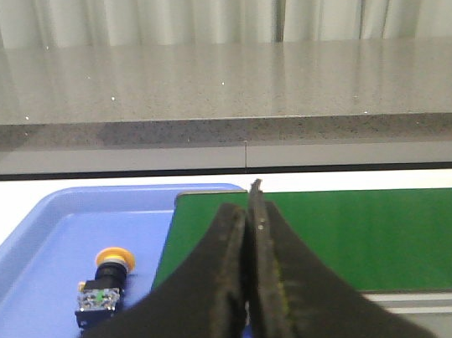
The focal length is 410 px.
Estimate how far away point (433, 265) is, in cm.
33.7
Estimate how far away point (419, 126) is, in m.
0.609
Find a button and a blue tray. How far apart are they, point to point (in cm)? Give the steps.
Button: pixel (105, 288), depth ≈ 37.9 cm
Blue tray: pixel (35, 245), depth ≈ 47.1 cm
Difference across the image ≈ 11.1 cm
Depth difference = 47.1 - 37.9 = 9.2 cm
Total distance = sqrt(difference across the image^2 + depth difference^2) = sqrt(11.1^2 + 9.2^2) = 14.4 cm
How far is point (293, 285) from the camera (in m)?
0.073
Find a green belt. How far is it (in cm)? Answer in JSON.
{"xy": [362, 233], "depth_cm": 38.1}
